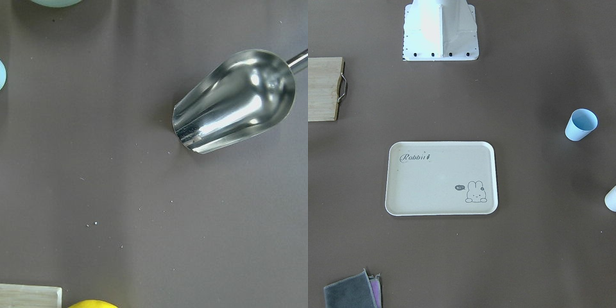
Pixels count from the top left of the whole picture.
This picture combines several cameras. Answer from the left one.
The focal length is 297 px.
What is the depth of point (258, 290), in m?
0.381
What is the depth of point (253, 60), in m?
0.349
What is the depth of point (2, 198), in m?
0.392
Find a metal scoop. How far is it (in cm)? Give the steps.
Position in the image: (236, 99)
Endpoints: (241, 52), (288, 114)
Size in the image = sqrt((288 - 241)^2 + (114 - 52)^2) = 78 px
Physical size: about 9.1 cm
Depth = focal length * physical size / size in the image = 297 * 9.1 / 78 = 34.6 cm
